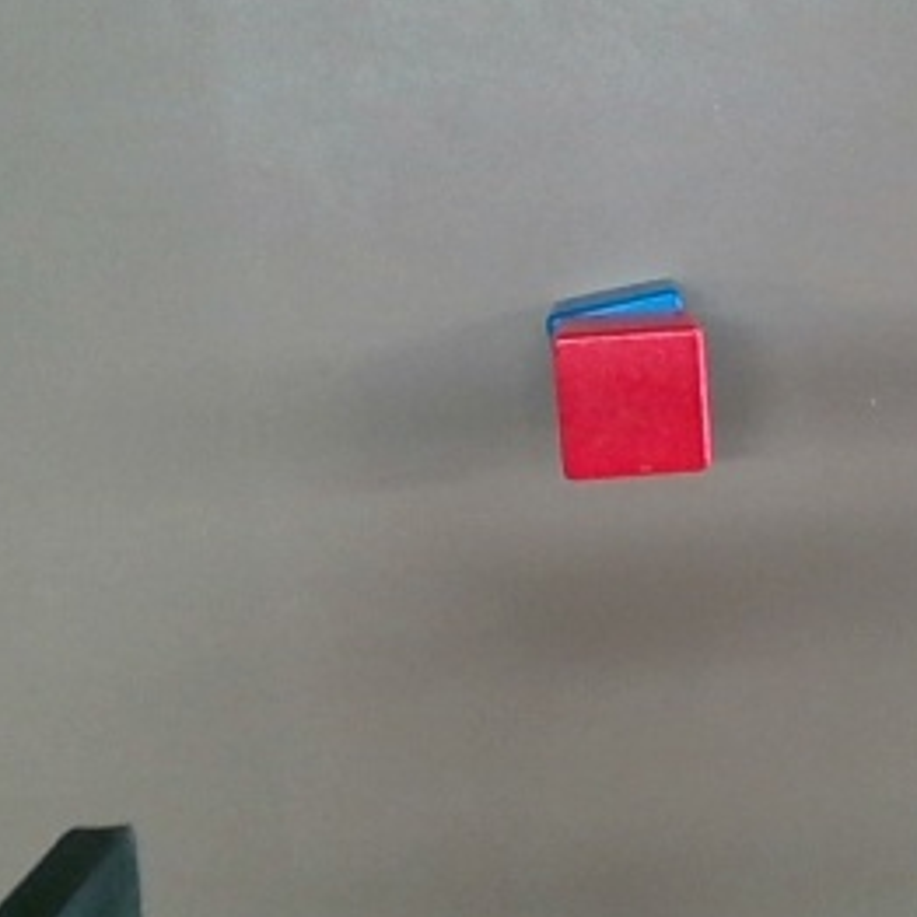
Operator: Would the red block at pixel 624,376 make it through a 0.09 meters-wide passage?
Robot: yes
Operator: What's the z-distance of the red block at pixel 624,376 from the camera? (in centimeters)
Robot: ~44.5 centimeters
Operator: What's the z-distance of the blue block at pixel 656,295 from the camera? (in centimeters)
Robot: ~49.2 centimeters
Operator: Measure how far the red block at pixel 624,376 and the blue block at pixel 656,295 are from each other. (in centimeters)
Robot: ~5.7 centimeters
